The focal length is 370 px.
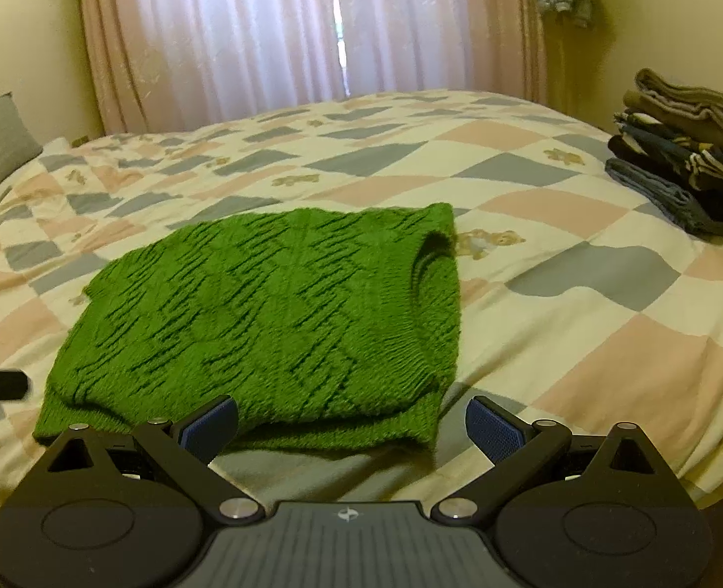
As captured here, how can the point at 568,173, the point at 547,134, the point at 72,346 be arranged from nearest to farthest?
1. the point at 72,346
2. the point at 568,173
3. the point at 547,134

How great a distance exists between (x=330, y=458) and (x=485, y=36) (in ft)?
7.21

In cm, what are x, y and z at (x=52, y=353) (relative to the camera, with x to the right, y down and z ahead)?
(-34.7, 6.0, 30.2)

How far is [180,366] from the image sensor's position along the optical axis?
0.24 m

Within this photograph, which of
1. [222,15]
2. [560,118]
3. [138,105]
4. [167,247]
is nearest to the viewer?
[167,247]

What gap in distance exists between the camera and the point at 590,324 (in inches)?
9.44

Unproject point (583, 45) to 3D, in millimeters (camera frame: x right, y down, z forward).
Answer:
(1309, -1483, 1502)

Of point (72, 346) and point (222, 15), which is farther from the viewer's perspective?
point (222, 15)

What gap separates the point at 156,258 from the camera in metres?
0.38

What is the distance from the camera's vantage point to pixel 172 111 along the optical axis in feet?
5.67

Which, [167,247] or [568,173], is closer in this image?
[167,247]

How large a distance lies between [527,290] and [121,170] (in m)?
1.12

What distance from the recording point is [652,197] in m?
0.44

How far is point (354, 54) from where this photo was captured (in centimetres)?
166.3

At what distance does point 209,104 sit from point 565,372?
2130mm

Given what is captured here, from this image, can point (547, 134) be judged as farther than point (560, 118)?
No

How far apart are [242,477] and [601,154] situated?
2.576 ft

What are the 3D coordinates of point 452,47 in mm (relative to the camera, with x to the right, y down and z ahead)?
(503, -1354, 1644)

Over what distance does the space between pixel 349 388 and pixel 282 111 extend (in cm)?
132.0

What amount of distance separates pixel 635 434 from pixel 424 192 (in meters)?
0.45

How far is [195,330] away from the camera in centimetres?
27.7

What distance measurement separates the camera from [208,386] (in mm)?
222

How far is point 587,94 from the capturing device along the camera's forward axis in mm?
1703
